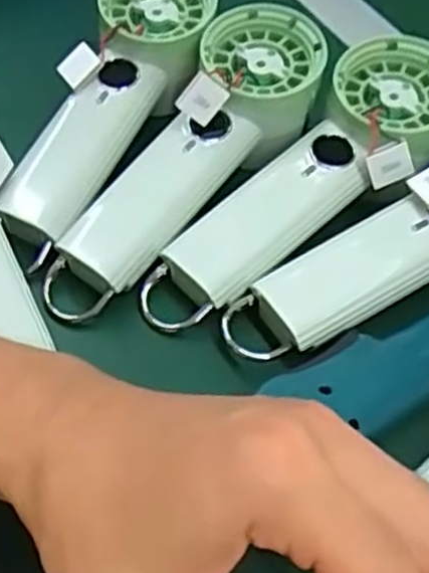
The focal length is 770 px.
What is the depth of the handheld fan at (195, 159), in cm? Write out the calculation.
Endpoints: (298, 11), (79, 325)
True size ≈ 18.8 cm
Size in pixels = √((298 - 79)² + (325 - 11)²) = 383 px
Depth = focal length · true size / size in pixels = 770 · 18.8 / 383 = 37.8 cm
